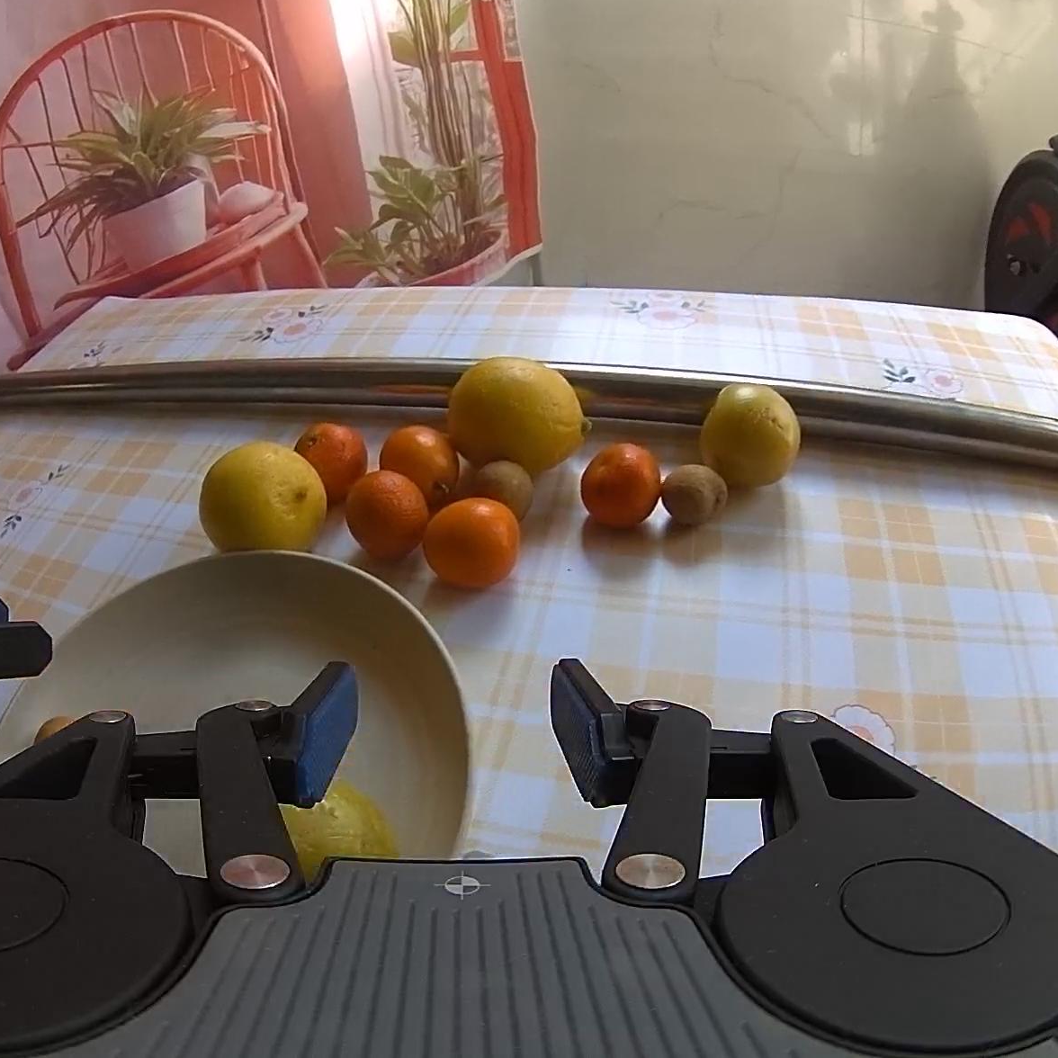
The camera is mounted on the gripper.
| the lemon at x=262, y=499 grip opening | 0.055 m |
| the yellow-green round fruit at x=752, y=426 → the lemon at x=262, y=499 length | 0.209 m |
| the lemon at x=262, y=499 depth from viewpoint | 0.269 m |
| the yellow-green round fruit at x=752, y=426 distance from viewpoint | 0.267 m |
